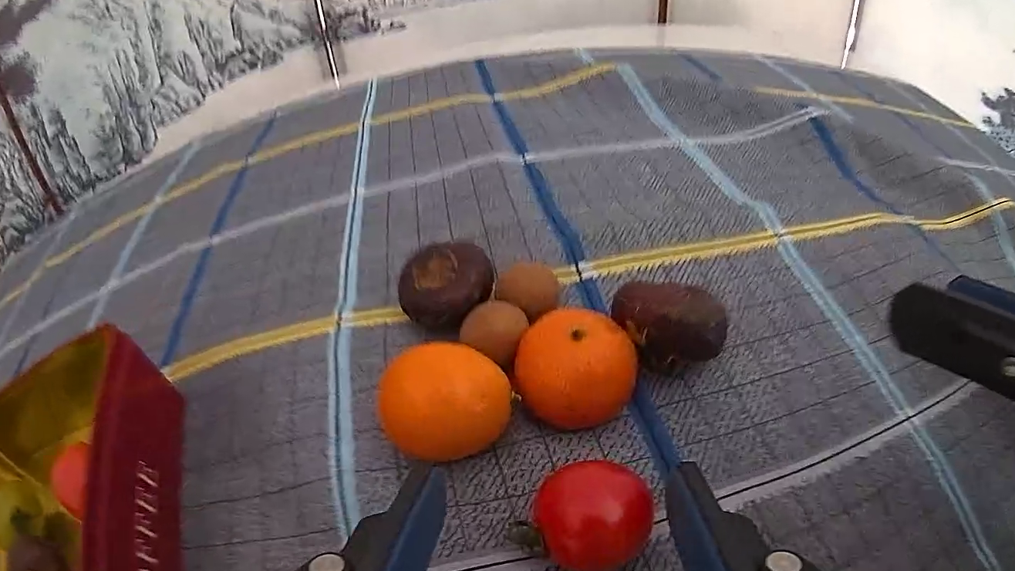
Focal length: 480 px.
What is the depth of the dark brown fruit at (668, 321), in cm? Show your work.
Real span ≈ 3.0 cm
Edge pixels: (666, 372), (671, 283)
Span in pixels = √((671 − 666)² + (372 − 283)²) = 89 px
Depth = focal length × real span / span in pixels = 480 × 3.0 / 89 = 16.2 cm
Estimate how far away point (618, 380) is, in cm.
14.2
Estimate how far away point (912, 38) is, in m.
0.59
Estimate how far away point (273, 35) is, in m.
0.43
